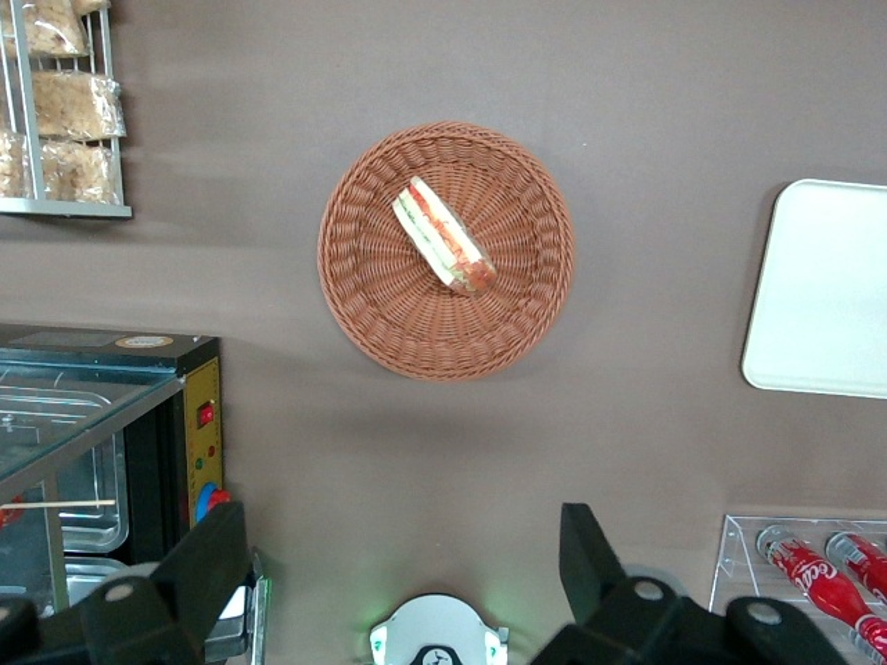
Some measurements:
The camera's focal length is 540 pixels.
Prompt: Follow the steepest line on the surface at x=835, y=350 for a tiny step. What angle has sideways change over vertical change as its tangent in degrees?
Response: 90

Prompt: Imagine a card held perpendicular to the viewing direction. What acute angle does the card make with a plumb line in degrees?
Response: 78

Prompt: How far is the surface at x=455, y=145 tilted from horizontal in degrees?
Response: 60

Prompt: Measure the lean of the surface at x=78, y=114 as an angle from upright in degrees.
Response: 86

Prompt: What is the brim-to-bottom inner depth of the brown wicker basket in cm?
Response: 4

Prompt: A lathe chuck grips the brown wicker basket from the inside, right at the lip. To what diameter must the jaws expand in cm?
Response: 27

